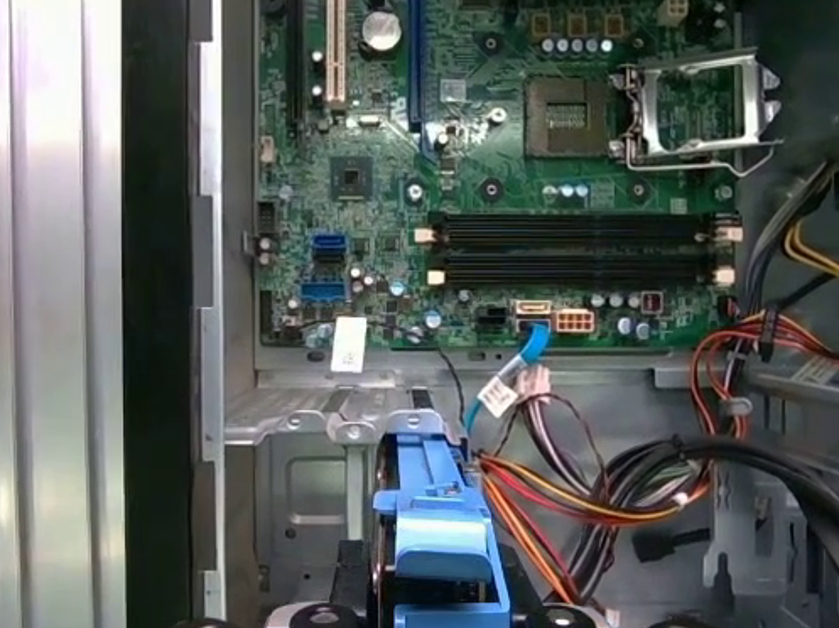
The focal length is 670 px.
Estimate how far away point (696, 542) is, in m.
0.351
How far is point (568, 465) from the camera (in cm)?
31.6
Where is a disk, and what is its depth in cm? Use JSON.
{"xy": [436, 566], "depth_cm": 12.2}
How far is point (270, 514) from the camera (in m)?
0.355
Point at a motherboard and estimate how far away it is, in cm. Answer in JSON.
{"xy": [530, 120], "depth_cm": 33.7}
